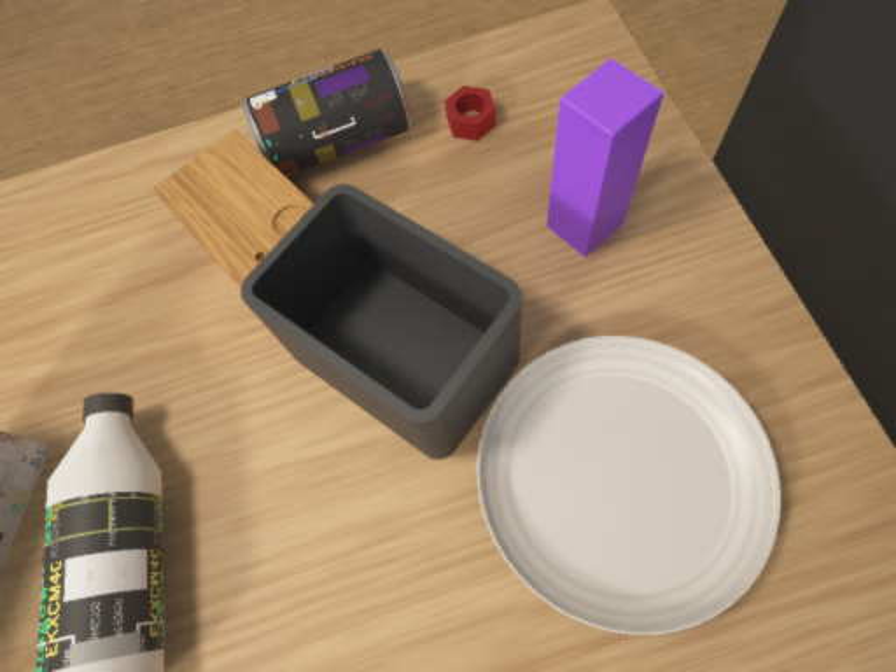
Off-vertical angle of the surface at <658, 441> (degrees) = 90
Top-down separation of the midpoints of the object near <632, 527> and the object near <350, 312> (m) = 0.171
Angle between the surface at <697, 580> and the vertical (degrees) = 69
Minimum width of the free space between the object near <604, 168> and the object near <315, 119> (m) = 0.136
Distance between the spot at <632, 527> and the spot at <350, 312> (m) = 0.243
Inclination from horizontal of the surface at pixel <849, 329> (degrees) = 90
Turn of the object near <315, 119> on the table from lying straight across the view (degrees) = 22
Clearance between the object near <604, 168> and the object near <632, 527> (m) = 0.073
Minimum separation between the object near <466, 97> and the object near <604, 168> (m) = 0.100
